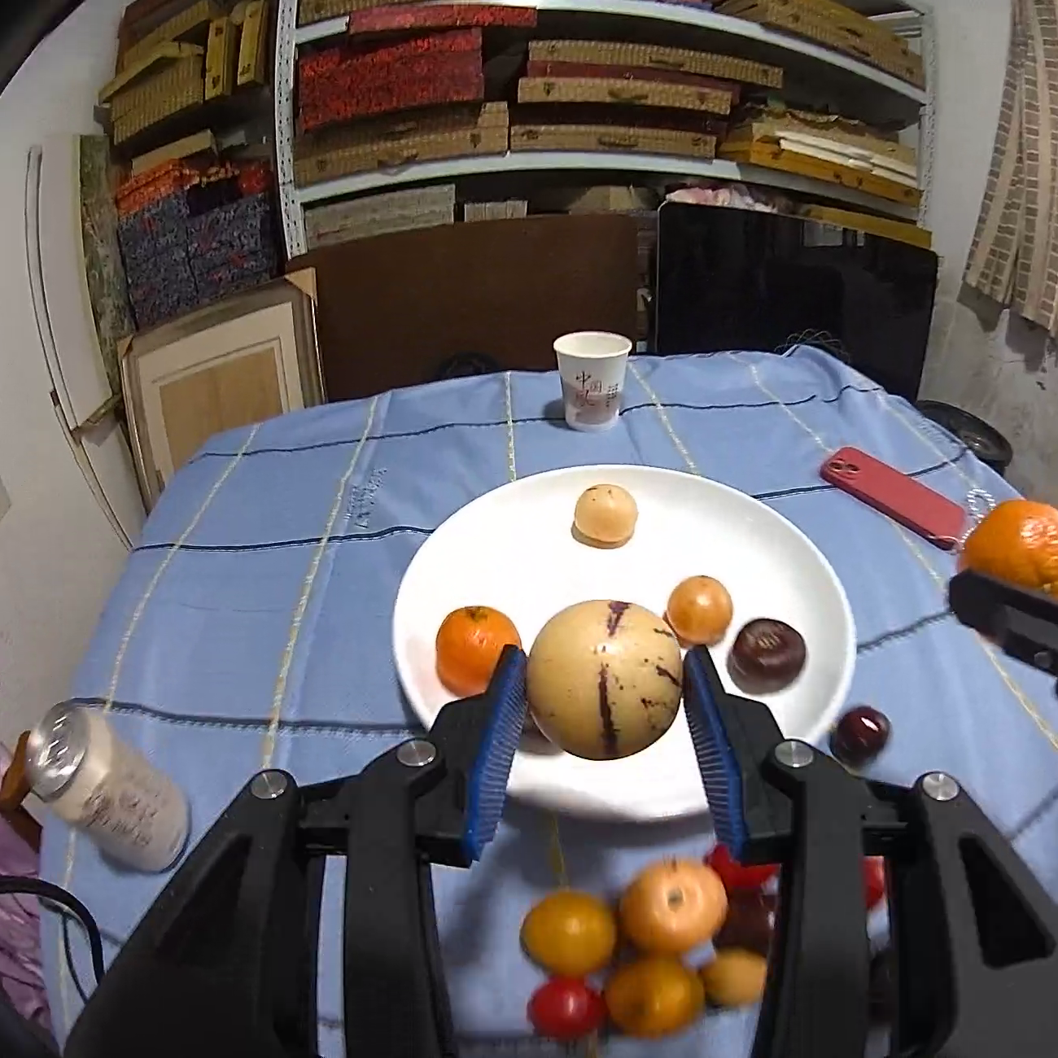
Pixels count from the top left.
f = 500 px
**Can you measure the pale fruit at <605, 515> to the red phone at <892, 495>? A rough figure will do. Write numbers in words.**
two hundred seventy-two millimetres

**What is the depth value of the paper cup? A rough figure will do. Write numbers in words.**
four hundred thirty-seven millimetres

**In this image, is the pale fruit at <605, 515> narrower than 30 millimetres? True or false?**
false

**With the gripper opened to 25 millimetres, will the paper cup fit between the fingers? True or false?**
false

